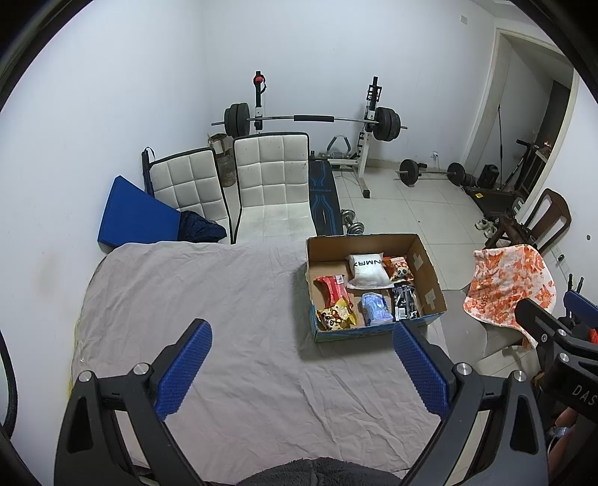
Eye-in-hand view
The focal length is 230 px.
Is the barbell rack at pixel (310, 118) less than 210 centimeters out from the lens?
yep
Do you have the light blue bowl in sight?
nope
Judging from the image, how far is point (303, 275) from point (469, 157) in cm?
290.4 centimeters
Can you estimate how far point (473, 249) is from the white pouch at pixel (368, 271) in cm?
178.1 centimeters
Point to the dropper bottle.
no dropper bottle in view
